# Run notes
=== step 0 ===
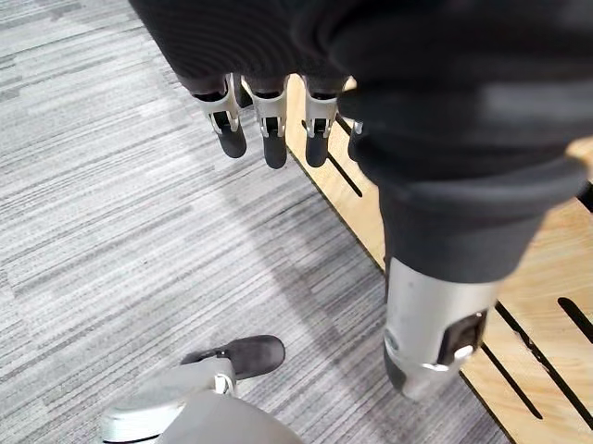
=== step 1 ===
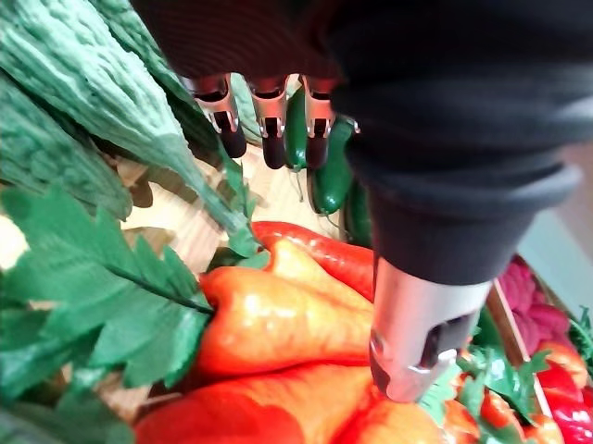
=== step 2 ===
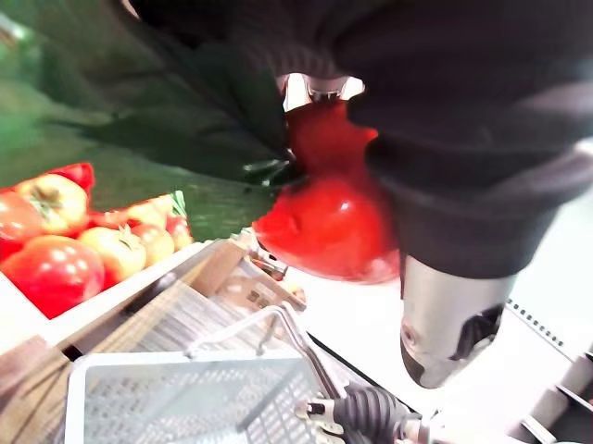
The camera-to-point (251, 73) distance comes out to 7.4 cm.
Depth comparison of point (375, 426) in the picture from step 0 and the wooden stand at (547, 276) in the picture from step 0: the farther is point (375, 426) in the picture from step 0.
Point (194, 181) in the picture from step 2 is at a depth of 8.2 cm.
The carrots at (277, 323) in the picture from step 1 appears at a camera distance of 10.9 cm.
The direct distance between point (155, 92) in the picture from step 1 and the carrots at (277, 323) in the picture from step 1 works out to 10.5 cm.
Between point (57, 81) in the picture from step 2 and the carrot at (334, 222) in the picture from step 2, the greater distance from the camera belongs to the carrot at (334, 222) in the picture from step 2.
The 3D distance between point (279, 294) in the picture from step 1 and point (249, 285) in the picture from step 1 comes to 1.3 cm.
